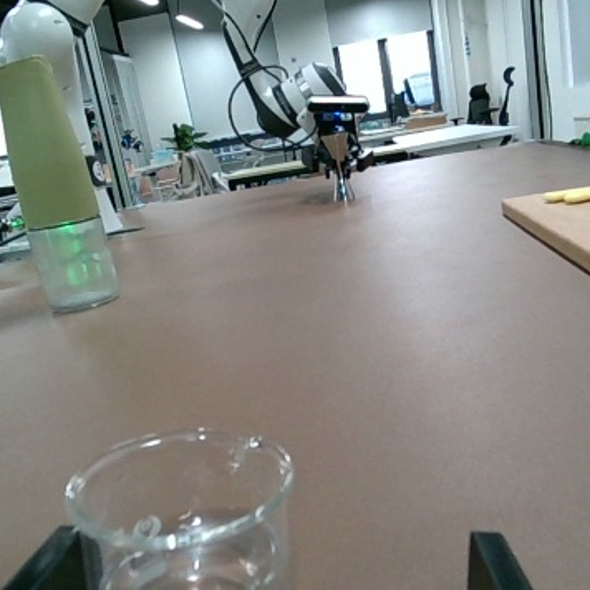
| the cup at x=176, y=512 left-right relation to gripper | Left |
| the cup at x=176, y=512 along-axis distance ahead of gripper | 1 cm |
